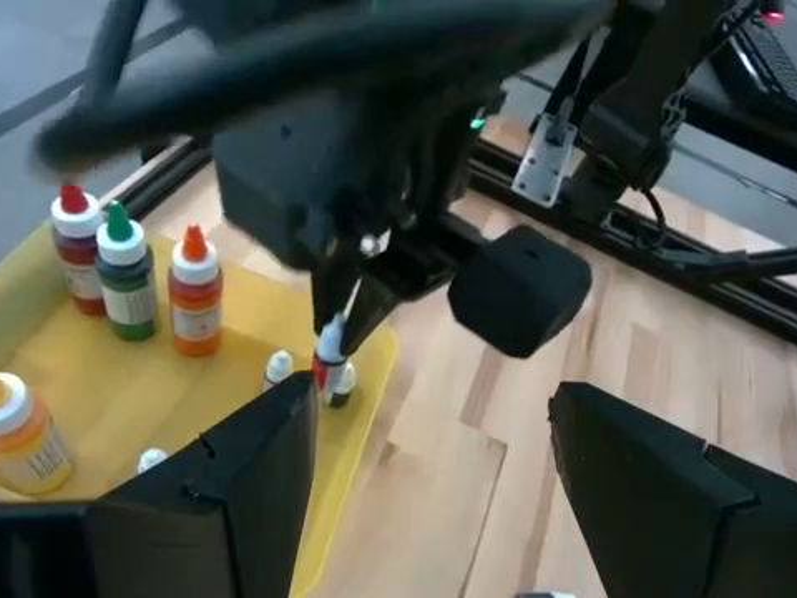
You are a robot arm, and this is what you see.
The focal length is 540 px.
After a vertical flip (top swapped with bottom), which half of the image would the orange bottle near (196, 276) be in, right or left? left
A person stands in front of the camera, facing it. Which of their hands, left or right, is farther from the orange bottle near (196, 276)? left
